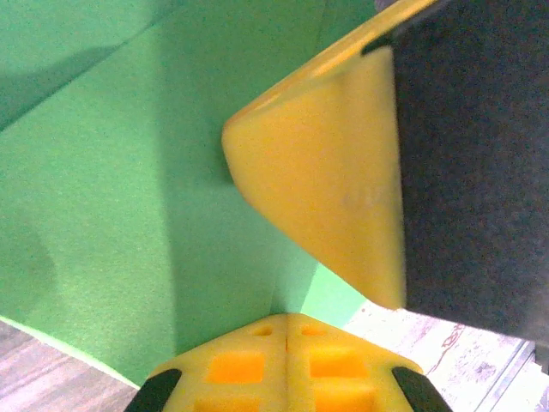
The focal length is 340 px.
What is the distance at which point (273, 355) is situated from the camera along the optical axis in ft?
0.225

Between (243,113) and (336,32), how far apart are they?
0.033m

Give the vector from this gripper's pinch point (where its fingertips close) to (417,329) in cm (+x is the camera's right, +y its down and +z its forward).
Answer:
(5.6, 1.6, 4.5)

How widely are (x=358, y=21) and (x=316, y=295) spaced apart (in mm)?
70

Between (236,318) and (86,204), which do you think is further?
(236,318)

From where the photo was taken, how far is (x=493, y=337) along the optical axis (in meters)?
0.195

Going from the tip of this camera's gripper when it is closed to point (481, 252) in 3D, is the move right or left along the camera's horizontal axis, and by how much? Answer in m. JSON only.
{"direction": "right", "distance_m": 0.023}

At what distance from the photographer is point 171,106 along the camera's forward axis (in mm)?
59

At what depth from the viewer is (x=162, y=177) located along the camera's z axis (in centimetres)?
6.1

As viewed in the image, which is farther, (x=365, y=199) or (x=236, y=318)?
(x=236, y=318)

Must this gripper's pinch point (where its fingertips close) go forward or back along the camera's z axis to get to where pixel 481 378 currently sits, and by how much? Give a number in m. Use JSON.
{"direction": "forward", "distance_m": 0.112}

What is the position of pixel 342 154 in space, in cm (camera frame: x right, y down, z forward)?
(0.7, -0.6, 3.9)

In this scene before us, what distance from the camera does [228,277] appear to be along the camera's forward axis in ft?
0.249

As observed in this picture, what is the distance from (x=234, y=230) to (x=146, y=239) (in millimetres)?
19

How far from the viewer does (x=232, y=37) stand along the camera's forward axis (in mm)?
62

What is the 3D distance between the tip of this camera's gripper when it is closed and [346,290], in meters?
0.023

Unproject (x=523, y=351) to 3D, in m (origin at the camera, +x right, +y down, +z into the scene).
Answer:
(0.178, 0.105, 0.241)

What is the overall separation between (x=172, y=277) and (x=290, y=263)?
0.030m

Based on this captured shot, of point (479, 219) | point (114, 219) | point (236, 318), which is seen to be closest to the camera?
point (479, 219)

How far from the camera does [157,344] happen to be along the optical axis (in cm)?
7.0

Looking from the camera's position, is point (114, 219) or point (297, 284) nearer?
point (114, 219)

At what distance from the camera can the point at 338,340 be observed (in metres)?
0.074

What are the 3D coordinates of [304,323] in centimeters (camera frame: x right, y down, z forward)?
(0.6, 2.9, 8.3)

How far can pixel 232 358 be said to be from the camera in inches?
2.81

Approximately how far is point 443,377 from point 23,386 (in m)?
0.179

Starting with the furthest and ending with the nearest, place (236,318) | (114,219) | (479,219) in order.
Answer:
(236,318), (114,219), (479,219)

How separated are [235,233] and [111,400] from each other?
0.044 m
